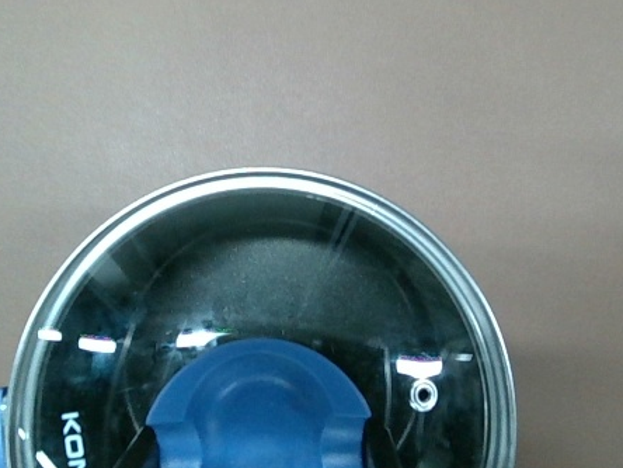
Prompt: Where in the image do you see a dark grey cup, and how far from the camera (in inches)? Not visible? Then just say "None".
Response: None

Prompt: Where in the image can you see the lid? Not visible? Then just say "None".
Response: (267,263)

